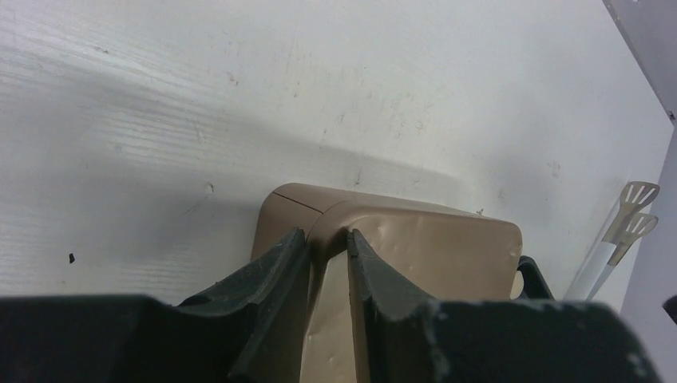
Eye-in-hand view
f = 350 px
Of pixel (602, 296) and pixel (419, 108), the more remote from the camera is pixel (602, 296).
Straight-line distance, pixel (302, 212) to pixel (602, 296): 28.2 in.
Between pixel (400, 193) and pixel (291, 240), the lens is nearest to pixel (291, 240).
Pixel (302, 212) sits 6.5 in from the camera.
